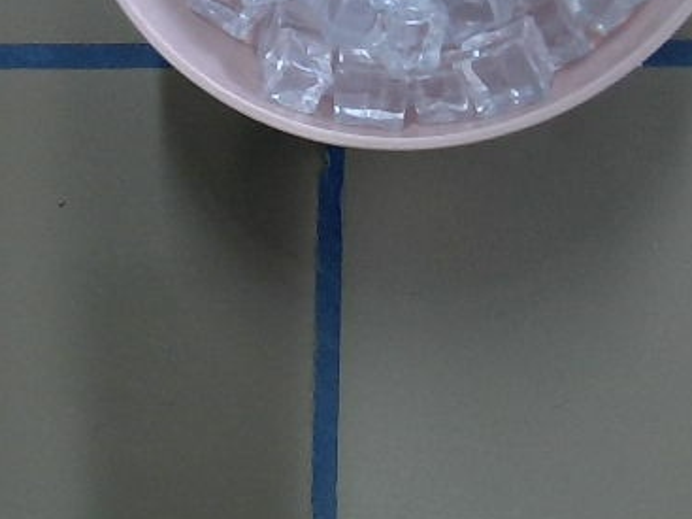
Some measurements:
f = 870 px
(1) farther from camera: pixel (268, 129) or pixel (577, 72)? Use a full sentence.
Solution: Out of pixel (268, 129) and pixel (577, 72), the one further from the camera is pixel (268, 129).
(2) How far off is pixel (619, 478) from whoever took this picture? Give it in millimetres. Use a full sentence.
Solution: The camera depth at pixel (619, 478) is 339 mm.
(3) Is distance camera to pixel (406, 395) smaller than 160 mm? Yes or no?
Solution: no
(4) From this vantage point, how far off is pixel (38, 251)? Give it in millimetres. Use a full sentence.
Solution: The camera depth at pixel (38, 251) is 356 mm.
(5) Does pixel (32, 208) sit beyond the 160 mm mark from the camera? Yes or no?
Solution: yes
